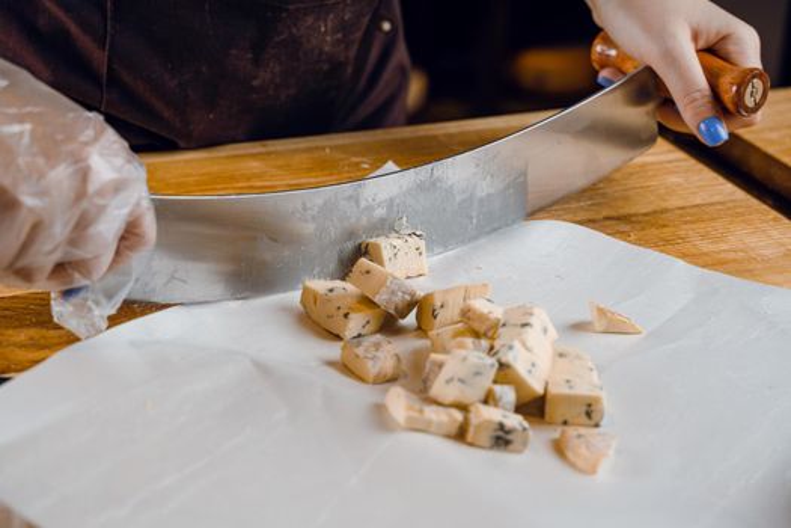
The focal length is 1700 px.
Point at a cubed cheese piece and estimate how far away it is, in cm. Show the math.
Location: (341, 308)
Edge pixels: (303, 291), (380, 326)
Span in the image = √((380 − 303)² + (326 − 291)²) = 85 px
Physical span ≈ 4.5 cm
Depth = focal length × physical span / span in the image = 1700 × 4.5 / 85 = 90.0 cm
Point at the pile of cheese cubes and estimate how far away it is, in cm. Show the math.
Location: (464, 353)
Edge pixels: (308, 281), (612, 438)
Span in the image = √((612 − 308)² + (438 − 281)²) = 342 px
Physical span ≈ 17.5 cm
Depth = focal length × physical span / span in the image = 1700 × 17.5 / 342 = 87.0 cm
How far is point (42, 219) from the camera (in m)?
0.804
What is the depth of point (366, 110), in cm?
125.0
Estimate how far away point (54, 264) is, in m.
0.833
